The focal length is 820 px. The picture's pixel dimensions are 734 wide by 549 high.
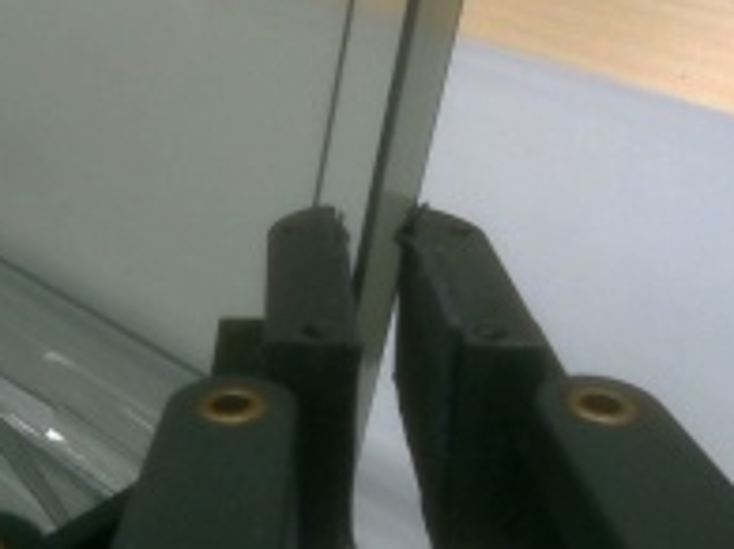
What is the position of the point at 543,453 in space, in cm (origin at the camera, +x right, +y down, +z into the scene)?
(1.4, 1.4, 6.9)

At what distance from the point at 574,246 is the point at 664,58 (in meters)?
0.114

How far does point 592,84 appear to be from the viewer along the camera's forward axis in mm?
239

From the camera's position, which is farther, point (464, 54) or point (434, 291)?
point (464, 54)

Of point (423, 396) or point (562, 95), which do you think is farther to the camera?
point (562, 95)

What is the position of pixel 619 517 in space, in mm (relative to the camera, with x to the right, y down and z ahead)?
(17, 17, 59)

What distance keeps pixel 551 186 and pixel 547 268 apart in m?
0.028

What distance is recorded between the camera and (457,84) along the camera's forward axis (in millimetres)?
242

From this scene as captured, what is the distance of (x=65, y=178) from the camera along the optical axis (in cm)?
15.5

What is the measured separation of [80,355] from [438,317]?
108mm

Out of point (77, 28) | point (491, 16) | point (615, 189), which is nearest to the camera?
point (77, 28)

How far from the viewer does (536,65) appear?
0.246m

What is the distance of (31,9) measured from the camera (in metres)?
0.142

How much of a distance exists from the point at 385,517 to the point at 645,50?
19.5 cm

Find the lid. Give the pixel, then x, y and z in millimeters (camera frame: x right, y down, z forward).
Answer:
(24, 92), at (-67, -36, 153)

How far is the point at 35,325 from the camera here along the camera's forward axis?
169 mm

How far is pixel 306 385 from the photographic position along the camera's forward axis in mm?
77

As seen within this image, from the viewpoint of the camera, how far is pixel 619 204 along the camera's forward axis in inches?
8.16
